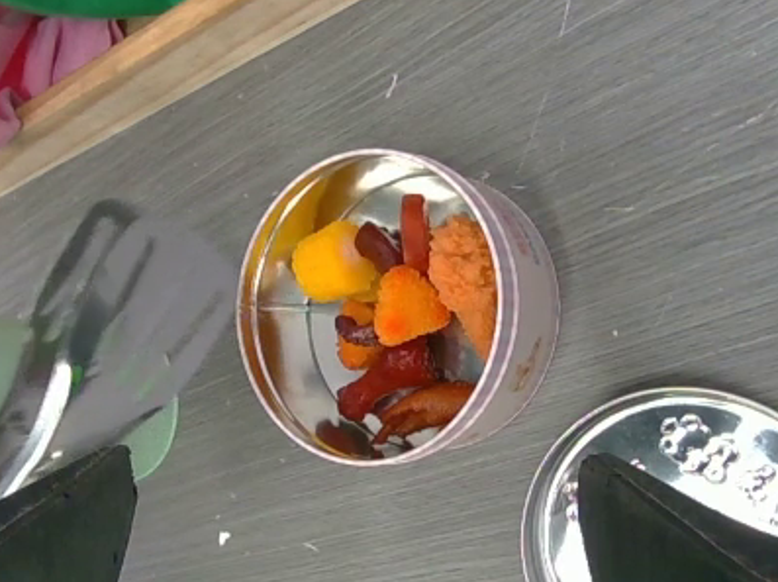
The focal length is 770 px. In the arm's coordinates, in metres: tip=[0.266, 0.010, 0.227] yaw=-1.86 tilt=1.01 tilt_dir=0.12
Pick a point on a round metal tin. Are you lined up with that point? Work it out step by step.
Round metal tin: pixel (729, 453)
Spot straight below the gripper: (625, 422)
Offset right in the image ≈ 0.041 m
Offset up in the image ≈ -0.012 m
Image right, in the arm's axes = (cos(yaw), sin(yaw)) = (cos(-1.86), sin(-1.86)) = (-0.285, -0.958)
Image up, in the arm's axes = (-sin(yaw), cos(yaw)) = (0.958, -0.285)
Move = offset right · image right + offset up · image up = 0.041 · (-0.285, -0.958) + (-0.012) · (0.958, -0.285) = (-0.023, -0.036) m
Goal = tip + move = (0.266, 0.010) + (-0.023, -0.036) = (0.243, -0.026) m
Length of the move = √((-0.023)² + (-0.036)²) = 0.043 m
Lined up (within 0.02 m)? 0.043 ≥ 0.02, so no
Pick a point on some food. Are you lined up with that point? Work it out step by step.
Food: pixel (463, 273)
Spot straight below the gripper: (625, 422)
Offset right in the image ≈ -0.056 m
Offset up in the image ≈ 0.063 m
Image right, in the arm's axes = (cos(yaw), sin(yaw)) = (cos(-1.86), sin(-1.86)) = (-0.285, -0.958)
Image up, in the arm's axes = (-sin(yaw), cos(yaw)) = (0.958, -0.285)
Move = offset right · image right + offset up · image up = -0.056 · (-0.285, -0.958) + 0.063 · (0.958, -0.285) = (0.076, 0.036) m
Goal = tip + move = (0.266, 0.010) + (0.076, 0.036) = (0.342, 0.046) m
Length of the move = √(0.076² + 0.036²) = 0.084 m
Lined up (within 0.02 m)? 0.084 ≥ 0.02, so no
